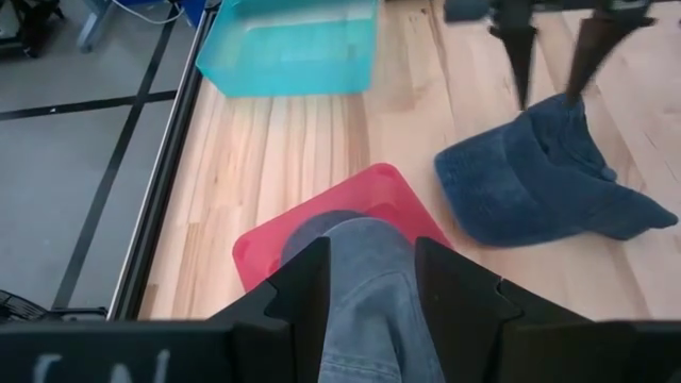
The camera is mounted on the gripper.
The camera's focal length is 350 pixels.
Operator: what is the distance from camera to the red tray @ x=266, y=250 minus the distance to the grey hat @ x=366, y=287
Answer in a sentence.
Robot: The depth of the red tray @ x=266, y=250 exceeds that of the grey hat @ x=366, y=287 by 3.4 in.
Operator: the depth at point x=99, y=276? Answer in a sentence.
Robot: The estimated depth of point x=99, y=276 from the camera is 56.2 in.
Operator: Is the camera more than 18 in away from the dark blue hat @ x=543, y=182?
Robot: no
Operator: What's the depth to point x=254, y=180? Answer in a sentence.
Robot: Relative to the camera, point x=254, y=180 sits at a depth of 18.2 in.
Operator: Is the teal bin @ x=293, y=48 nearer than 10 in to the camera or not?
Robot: no
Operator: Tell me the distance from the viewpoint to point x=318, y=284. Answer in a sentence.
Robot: The camera depth at point x=318, y=284 is 3.2 in.
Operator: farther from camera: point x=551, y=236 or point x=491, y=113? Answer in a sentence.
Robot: Out of point x=551, y=236 and point x=491, y=113, the one further from the camera is point x=491, y=113.
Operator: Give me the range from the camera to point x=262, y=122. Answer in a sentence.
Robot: From the lens, point x=262, y=122 is about 20.1 in away.
